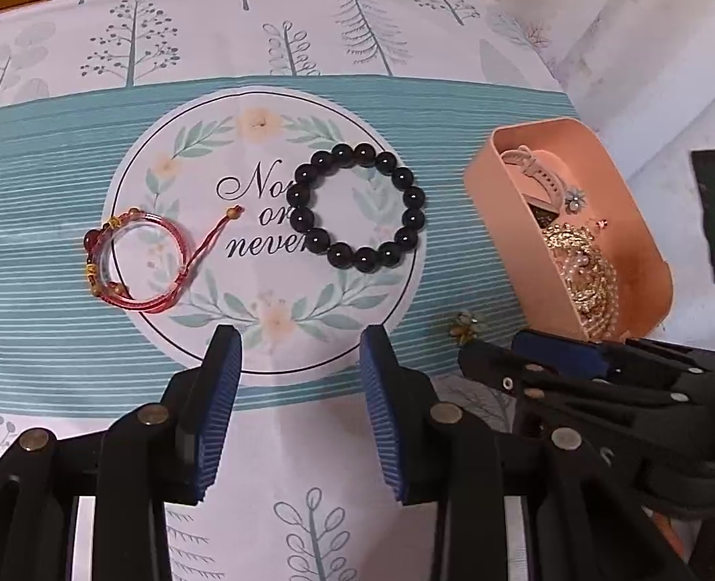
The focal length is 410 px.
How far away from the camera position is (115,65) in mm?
244

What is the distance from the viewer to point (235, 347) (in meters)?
0.12

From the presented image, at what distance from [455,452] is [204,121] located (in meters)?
0.26

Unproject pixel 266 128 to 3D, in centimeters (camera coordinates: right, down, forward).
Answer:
(-6.1, -11.1, 26.1)

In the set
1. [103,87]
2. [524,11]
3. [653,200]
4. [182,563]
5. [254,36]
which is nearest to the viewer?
[182,563]

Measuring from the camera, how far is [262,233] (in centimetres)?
24.0

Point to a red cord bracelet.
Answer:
(136, 260)

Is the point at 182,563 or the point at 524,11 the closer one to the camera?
the point at 182,563

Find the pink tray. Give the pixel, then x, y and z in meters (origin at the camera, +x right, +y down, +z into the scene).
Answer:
(514, 232), at (0.105, -0.035, 0.257)

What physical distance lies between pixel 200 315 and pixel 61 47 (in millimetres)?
271

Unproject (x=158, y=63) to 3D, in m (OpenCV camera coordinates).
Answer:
(-0.151, -0.172, 0.253)

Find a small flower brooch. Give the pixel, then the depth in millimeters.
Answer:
(467, 325), 256 millimeters

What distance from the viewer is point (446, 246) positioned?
0.887 ft

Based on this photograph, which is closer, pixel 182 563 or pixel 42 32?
pixel 182 563

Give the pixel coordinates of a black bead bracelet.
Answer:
(358, 206)

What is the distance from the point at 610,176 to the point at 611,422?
27.1cm

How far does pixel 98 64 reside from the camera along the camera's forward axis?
24.0 centimetres

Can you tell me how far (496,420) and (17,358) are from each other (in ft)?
0.96

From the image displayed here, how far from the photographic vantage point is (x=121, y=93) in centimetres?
23.9

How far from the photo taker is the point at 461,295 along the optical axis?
0.26 m

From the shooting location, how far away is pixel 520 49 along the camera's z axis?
37.6 centimetres
